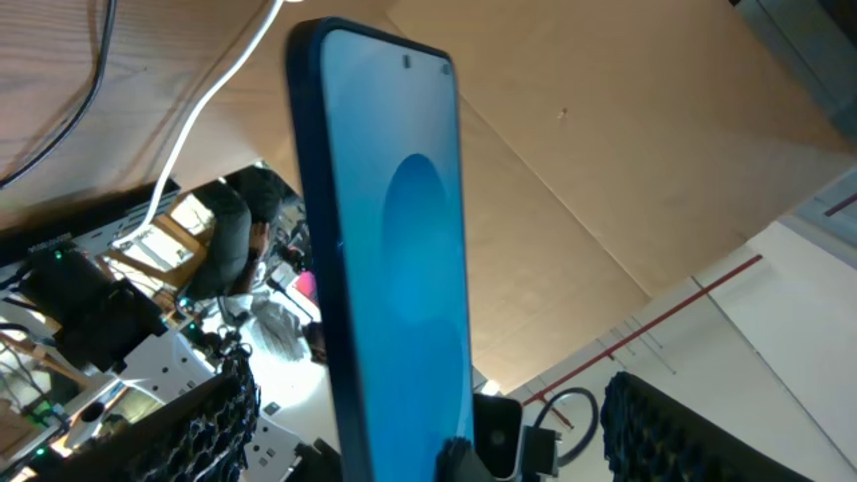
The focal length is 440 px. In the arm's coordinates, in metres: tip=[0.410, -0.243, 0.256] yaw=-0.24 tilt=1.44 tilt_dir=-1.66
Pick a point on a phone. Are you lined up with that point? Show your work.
Phone: pixel (372, 93)
Going straight down, the gripper lands at: (361, 343)
Error right in the image ≈ 0.039 m
Error up in the image ≈ -0.014 m, after correcting for the viewing angle (in raw pixels, the point is above the landing spot)
Image right, in the arm's axes = (cos(yaw), sin(yaw)) = (cos(-0.24), sin(-0.24)) = (0.971, -0.238)
Image up, in the arm's axes = (-sin(yaw), cos(yaw)) = (0.238, 0.971)
Move = error right × image right + error up × image up = 0.039 × (0.971, -0.238) + (-0.014) × (0.238, 0.971) = (0.035, -0.023) m
New position = tip + move = (0.410, -0.243) + (0.035, -0.023) = (0.445, -0.266) m
Length of the move = √(0.035² + (-0.023)²) = 0.042 m
Lined up (within 0.02 m)? 0.042 ≥ 0.02, so no
